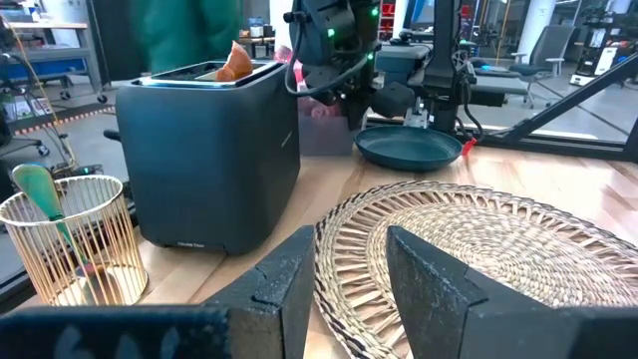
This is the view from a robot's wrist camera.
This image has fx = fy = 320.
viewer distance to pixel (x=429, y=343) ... 7.3 centimetres
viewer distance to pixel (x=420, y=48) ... 125.1 centimetres
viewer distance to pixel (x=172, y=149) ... 28.9 centimetres
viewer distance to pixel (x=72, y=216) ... 22.6 centimetres
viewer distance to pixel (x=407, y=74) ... 109.0 centimetres
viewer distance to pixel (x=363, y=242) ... 37.3 centimetres
